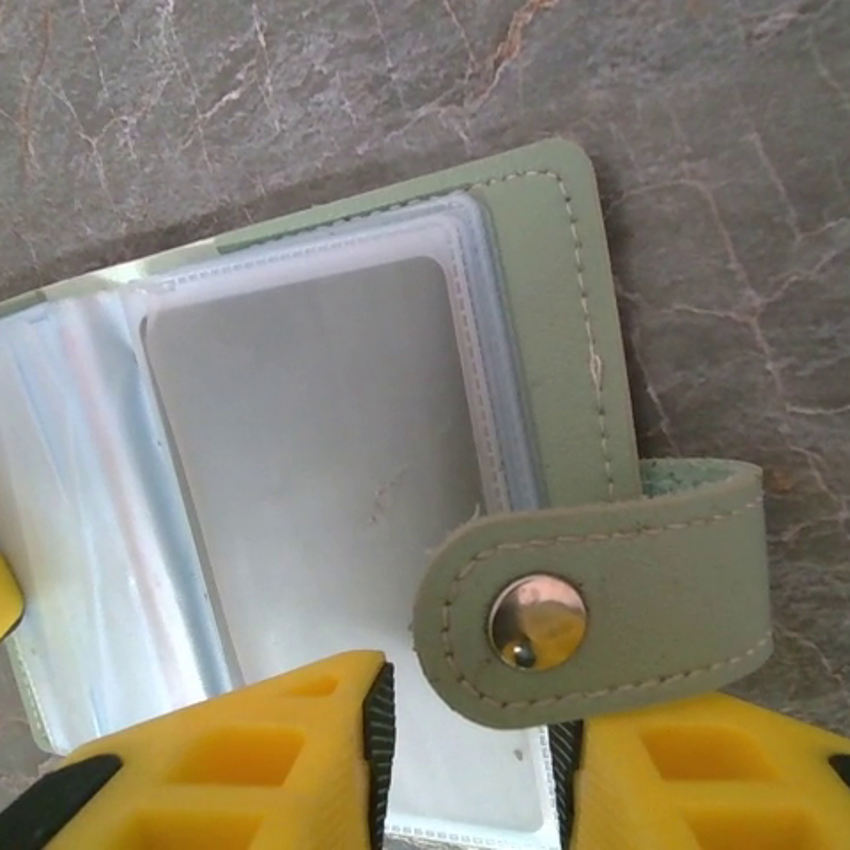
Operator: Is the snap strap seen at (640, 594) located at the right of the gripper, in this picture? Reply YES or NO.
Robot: YES.
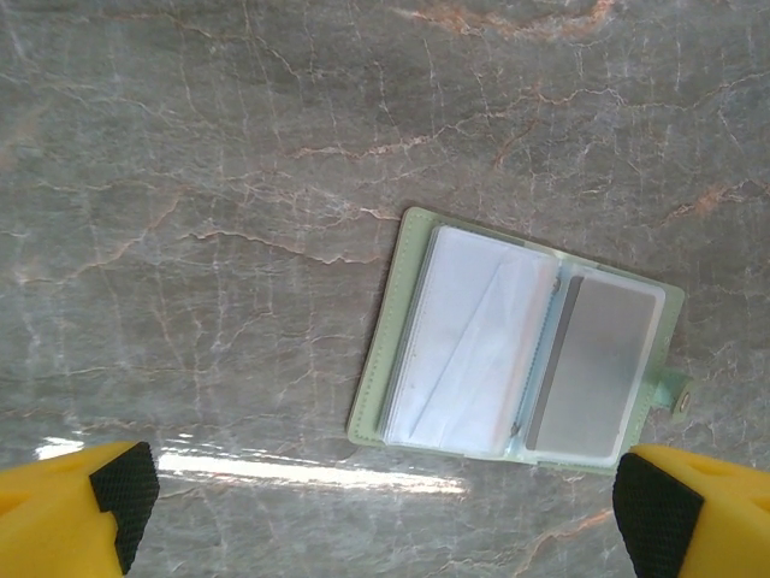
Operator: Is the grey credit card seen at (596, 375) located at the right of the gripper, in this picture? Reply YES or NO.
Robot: YES.
